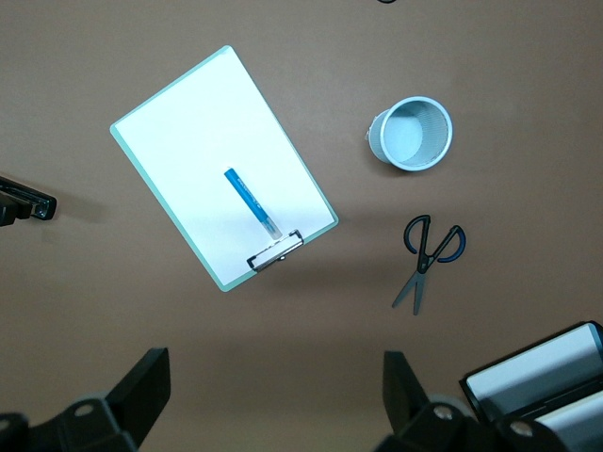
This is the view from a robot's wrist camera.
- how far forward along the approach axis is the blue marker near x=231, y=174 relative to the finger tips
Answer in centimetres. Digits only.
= 39.8
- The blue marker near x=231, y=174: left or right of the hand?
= left
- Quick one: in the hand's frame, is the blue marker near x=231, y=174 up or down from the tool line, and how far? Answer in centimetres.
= up by 9.4
